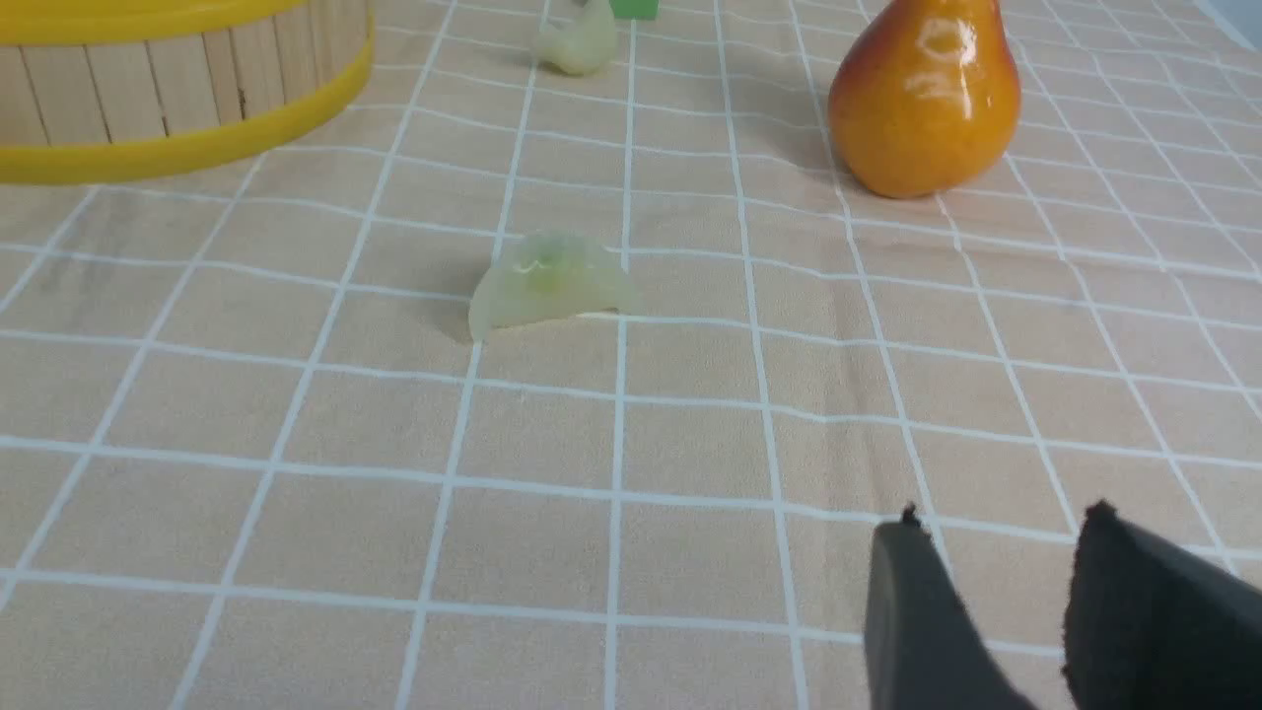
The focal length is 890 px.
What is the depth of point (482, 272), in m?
0.330
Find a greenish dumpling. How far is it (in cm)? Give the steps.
Location: (549, 281)
Edges: (535, 235), (554, 319)
Span in pixels = √((554 - 535)² + (319 - 235)²) = 86 px
Real span ≈ 3.0 cm
Distance from the camera = focal length · real span / span in pixels = 890 · 3.0 / 86 = 31.0 cm
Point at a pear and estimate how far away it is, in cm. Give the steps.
Location: (922, 94)
Edges: (827, 99), (1020, 99)
Span in pixels = 1020 - 827 = 193 px
Real span ≈ 8.2 cm
Distance from the camera = focal length · real span / span in pixels = 890 · 8.2 / 193 = 37.8 cm
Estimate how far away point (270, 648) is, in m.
0.216
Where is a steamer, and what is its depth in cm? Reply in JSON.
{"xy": [149, 90], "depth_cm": 32.0}
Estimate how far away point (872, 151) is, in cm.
39.5
